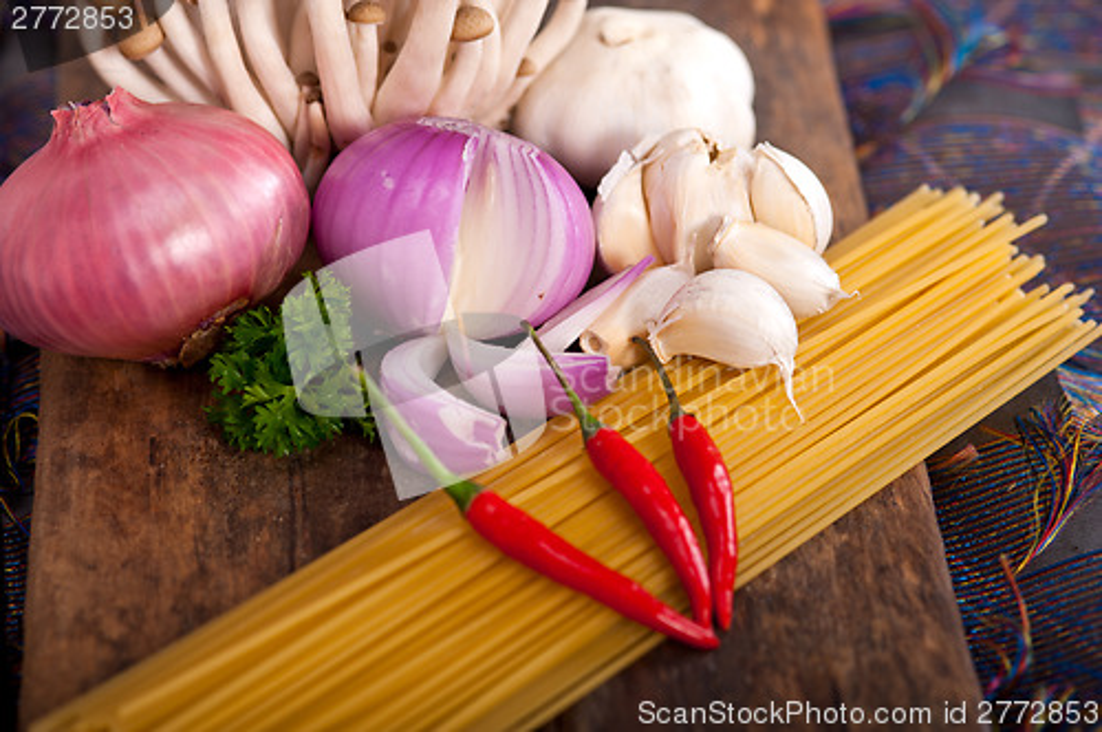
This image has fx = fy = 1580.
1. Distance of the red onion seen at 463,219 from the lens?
Looks like 12.5 inches.
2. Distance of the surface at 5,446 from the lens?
Looks like 13.5 inches.
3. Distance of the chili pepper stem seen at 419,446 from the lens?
Looks like 11.5 inches.
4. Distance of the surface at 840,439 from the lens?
Looks like 12.2 inches.
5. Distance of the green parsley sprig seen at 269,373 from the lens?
Looks like 12.1 inches.
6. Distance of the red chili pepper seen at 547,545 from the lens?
Looks like 11.1 inches.
